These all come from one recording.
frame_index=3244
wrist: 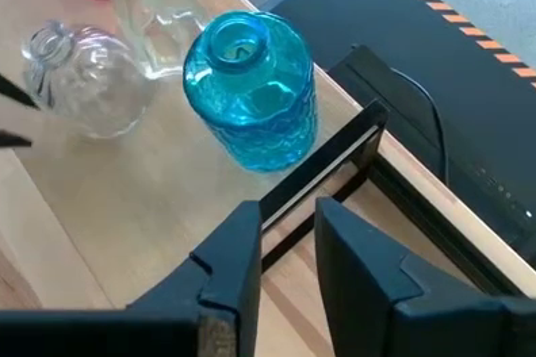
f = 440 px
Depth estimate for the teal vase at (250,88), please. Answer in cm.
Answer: 19.5 cm
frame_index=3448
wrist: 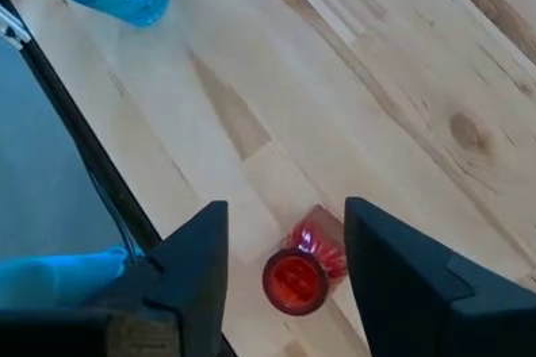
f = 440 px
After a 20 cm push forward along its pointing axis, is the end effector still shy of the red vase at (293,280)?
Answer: no
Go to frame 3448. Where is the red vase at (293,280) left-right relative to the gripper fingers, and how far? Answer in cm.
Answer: right: 1.7 cm
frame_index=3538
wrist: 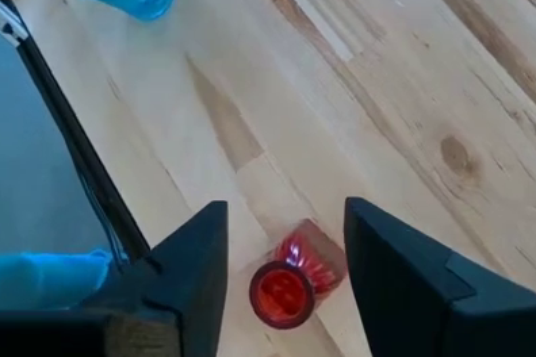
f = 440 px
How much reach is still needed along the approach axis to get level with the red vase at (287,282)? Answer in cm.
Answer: 10.9 cm
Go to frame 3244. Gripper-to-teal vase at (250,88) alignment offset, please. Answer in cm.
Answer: left: 0.8 cm, up: 0.9 cm
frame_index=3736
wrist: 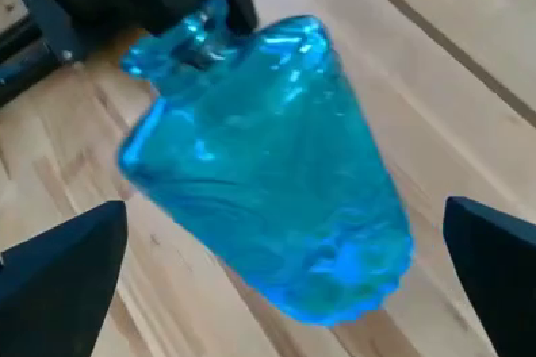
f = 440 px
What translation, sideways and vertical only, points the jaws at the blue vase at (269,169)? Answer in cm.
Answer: left: 0.5 cm, up: 1.5 cm
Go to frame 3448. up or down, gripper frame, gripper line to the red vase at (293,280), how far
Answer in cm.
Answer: down: 10.2 cm
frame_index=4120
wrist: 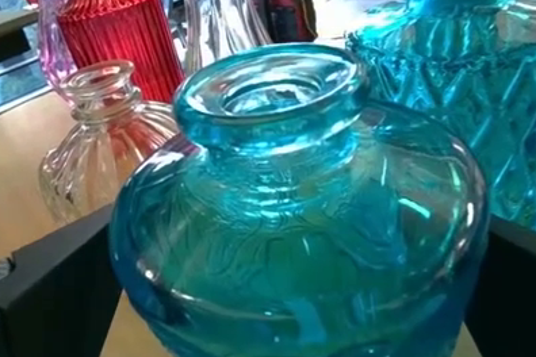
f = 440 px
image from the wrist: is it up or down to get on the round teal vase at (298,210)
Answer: up
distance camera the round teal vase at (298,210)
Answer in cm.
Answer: 7.2 cm
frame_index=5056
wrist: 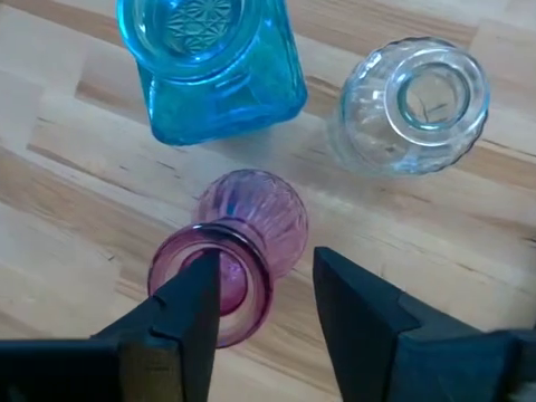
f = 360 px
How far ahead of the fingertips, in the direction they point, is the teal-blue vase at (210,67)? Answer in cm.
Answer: 2.4 cm
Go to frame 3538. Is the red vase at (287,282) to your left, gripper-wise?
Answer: no
